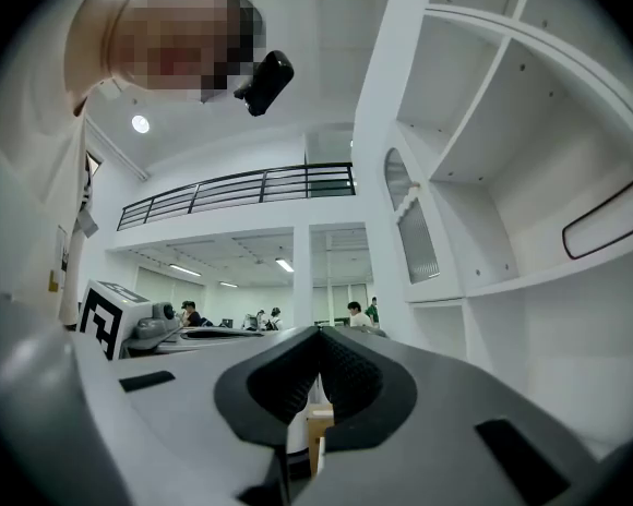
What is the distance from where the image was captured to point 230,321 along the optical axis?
16.660 ft

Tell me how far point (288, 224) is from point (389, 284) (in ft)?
5.15

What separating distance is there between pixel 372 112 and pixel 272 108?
2849 millimetres

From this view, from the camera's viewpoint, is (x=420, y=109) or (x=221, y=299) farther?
(x=221, y=299)

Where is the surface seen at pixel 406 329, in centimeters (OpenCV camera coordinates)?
(62.3, 54.4, 100.6)

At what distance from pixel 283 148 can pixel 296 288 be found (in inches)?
127.11

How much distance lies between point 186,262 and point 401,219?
17.482 feet

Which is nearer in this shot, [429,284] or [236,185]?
[429,284]

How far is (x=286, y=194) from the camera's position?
2762mm

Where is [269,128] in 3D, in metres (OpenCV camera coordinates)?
(-1.138, -2.899, 3.227)

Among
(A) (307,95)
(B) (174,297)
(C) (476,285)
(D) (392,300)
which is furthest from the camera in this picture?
(B) (174,297)

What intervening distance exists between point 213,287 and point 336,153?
593.2 cm

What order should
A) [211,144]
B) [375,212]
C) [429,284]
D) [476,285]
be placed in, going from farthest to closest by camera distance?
[211,144], [375,212], [429,284], [476,285]

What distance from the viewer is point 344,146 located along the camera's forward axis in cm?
358.4

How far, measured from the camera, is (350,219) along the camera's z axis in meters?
2.27

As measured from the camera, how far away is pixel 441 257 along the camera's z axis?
0.35m

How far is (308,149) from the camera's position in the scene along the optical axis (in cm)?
367.0

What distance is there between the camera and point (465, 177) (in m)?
0.35

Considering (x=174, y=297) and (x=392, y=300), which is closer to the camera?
(x=392, y=300)

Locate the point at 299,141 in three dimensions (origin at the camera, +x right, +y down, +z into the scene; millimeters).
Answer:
(-430, -2683, 3500)

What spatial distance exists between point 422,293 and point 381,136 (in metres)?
1.43

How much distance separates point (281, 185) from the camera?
282.0 centimetres

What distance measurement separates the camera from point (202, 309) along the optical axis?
5236mm
